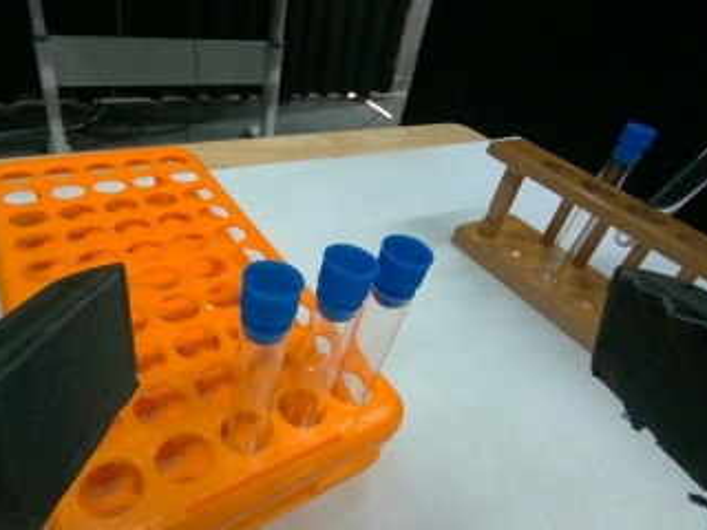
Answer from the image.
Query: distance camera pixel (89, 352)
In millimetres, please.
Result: 69 mm
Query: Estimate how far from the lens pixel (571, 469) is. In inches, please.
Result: 9.4 in
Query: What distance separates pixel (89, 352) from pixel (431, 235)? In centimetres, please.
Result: 33.9 cm
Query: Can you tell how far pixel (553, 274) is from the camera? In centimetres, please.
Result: 34.8 cm
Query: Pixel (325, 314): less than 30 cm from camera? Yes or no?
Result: yes
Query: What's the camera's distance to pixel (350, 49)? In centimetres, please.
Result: 236.2 cm
